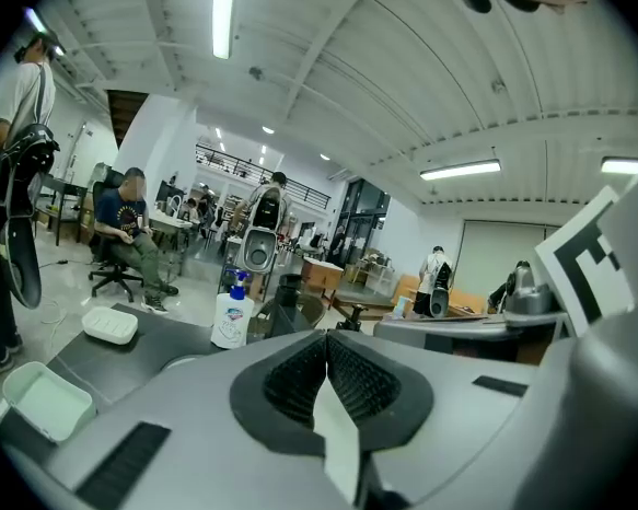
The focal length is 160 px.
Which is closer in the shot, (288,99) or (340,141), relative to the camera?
(288,99)

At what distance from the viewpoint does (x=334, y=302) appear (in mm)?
2984

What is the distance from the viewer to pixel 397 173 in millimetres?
2800

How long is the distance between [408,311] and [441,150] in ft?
9.18

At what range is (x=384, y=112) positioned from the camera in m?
1.57

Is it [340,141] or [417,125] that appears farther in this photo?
[340,141]

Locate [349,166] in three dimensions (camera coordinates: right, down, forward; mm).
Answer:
(565, -1641, 2808)

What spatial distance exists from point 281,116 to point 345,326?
2896 mm

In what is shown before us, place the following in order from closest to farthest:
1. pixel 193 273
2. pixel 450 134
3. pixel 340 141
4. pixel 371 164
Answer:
pixel 450 134 → pixel 193 273 → pixel 340 141 → pixel 371 164

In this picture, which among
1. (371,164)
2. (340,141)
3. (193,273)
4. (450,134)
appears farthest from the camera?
(371,164)

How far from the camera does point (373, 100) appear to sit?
144.7 cm

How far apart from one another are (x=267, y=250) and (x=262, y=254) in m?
0.07

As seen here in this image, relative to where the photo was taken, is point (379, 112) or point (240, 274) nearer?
point (240, 274)

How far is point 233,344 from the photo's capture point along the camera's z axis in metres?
0.30

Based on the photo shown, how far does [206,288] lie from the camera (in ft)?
6.70

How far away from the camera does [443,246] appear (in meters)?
3.10

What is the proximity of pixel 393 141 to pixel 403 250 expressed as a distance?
2755mm

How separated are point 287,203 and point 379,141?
184.6cm

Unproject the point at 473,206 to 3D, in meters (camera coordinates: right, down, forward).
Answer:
(3.225, -1.000, 2.593)

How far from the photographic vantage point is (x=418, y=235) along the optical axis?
3.71 meters

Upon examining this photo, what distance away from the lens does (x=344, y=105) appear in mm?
1668

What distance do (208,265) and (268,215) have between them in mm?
1416

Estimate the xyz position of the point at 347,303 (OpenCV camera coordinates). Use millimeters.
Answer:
(512, 888, 2911)
